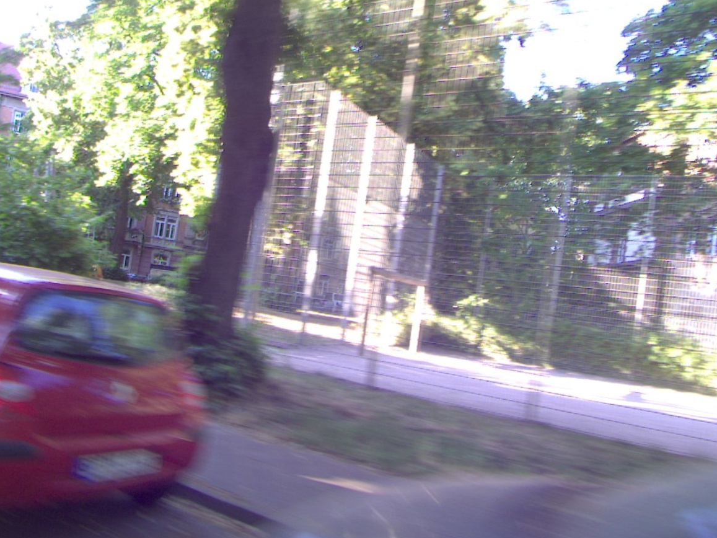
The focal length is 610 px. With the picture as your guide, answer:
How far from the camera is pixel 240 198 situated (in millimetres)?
7129

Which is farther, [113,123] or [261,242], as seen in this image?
[113,123]

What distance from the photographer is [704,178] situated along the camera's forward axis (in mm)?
7640

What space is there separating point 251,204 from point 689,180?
5401 millimetres

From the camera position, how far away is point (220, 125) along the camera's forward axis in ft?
22.7

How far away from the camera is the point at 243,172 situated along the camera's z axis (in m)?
7.03

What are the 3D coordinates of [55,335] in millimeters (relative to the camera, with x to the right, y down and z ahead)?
(-1684, 352, 3360)

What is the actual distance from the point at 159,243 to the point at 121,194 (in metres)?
29.1

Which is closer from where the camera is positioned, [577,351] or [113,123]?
[577,351]

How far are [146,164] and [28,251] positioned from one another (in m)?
17.5

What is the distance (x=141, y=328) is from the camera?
374 centimetres

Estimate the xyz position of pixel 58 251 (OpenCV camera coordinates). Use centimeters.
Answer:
(-738, -41, 1495)

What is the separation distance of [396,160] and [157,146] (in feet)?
61.1

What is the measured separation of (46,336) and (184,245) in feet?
198

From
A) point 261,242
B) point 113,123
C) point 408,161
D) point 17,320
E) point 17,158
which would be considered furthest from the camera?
point 113,123

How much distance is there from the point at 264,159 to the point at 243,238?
3.10 feet

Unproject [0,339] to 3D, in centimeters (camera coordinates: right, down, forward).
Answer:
(-185, 35, 312)

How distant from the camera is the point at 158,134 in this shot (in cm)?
2599

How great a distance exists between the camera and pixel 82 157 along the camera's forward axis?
36.1 metres

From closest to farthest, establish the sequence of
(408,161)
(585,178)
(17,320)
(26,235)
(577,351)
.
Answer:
(17,320) → (585,178) → (408,161) → (26,235) → (577,351)

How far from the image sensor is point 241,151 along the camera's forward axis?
6948 millimetres

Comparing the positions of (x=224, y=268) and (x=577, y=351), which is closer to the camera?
(x=224, y=268)

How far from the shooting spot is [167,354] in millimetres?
3881
